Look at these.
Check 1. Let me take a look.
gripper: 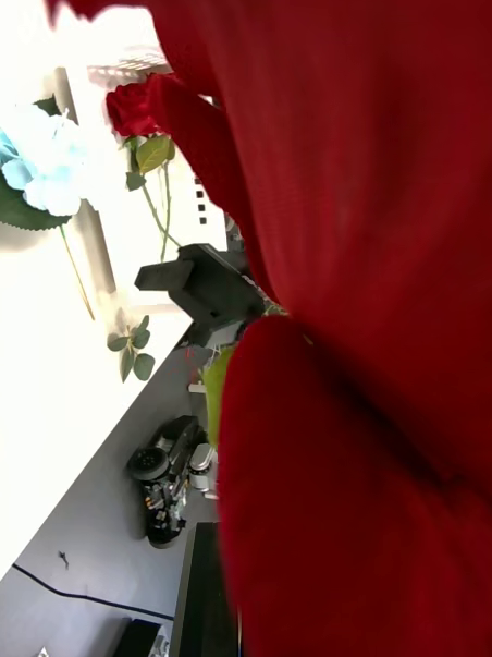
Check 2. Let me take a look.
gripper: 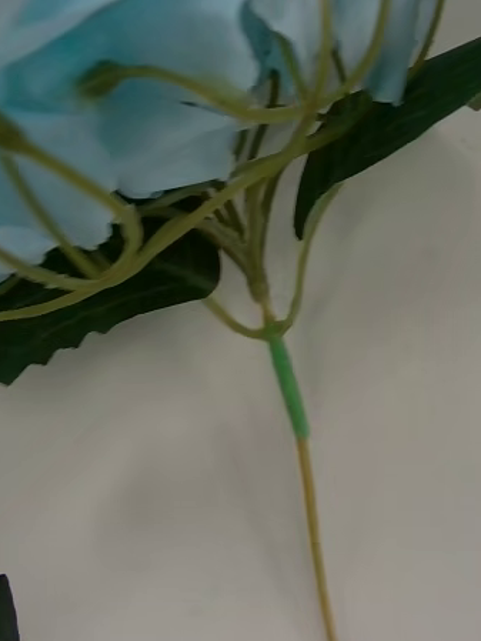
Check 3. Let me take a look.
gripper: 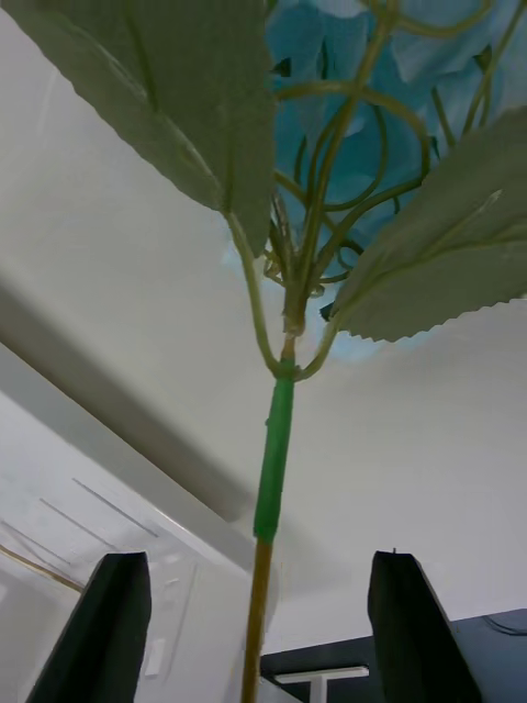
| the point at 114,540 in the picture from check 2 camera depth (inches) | 6.0 |
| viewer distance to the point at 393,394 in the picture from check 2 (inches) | 6.5 |
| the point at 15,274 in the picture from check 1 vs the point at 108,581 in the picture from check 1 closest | point at 15,274 in the picture from check 1 |
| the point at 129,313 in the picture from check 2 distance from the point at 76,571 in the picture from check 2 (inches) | 2.9 |
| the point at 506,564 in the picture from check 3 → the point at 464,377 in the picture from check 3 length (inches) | 6.5 |
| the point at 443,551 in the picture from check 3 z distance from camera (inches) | 11.1 |
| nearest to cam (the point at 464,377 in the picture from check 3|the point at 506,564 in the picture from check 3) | point at 464,377 in the picture from check 3 |
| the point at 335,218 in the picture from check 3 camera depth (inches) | 5.7 |
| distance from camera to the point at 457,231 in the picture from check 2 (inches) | 6.3 |
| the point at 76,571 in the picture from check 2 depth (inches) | 6.0 |
